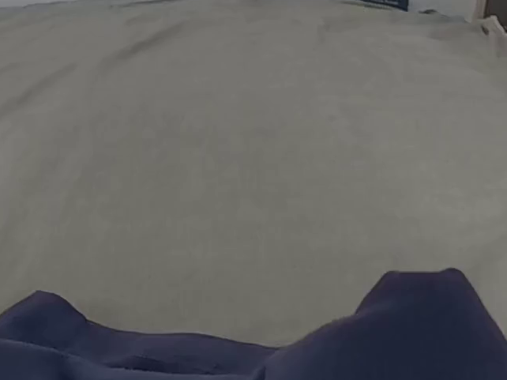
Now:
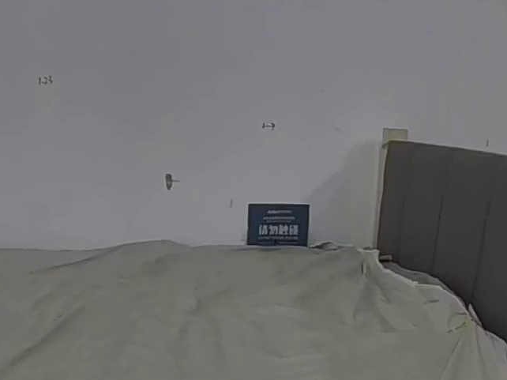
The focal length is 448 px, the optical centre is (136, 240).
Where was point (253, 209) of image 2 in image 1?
out of view
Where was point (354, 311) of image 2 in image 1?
[496, 54]
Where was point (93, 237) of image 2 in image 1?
out of view
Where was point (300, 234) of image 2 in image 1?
out of view
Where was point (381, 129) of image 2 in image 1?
out of view
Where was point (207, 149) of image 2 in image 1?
out of view
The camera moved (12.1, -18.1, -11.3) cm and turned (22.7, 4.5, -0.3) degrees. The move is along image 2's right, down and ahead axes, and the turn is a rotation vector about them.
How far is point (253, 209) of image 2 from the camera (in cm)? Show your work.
In image 1: out of view, so can't triangulate
Depth by eye ≈ 122.4 cm
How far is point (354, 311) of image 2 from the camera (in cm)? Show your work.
In image 1: (496, 54)
Lens distortion: too large to triangulate
Depth by eye ≈ 72.2 cm
